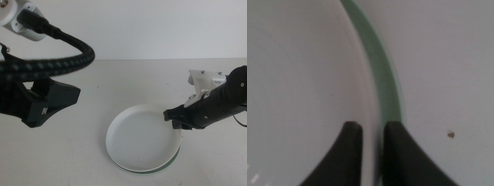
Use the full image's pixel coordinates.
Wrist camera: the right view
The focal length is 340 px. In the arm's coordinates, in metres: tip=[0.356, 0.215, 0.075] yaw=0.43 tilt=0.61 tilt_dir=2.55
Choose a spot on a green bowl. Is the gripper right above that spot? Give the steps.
Green bowl: at (378, 63)
Spot straight below the gripper: (405, 134)
Gap right in the image ≈ -0.014 m
Gap up in the image ≈ 0.036 m
Image right, in the arm's axes = (cos(yaw), sin(yaw)) = (cos(0.43), sin(0.43)) = (0.909, 0.417)
Image up, in the arm's axes = (-sin(yaw), cos(yaw)) = (-0.417, 0.909)
Move = gap right · image right + gap up · image up = -0.014 · (0.909, 0.417) + 0.036 · (-0.417, 0.909) = (-0.028, 0.027) m
Goal = tip + move = (0.356, 0.215) + (-0.028, 0.027) = (0.328, 0.242) m
Distance to move = √((-0.028)² + 0.027²) = 0.039 m
Lined up (within 0.02 m)? 0.039 ≥ 0.02, so no
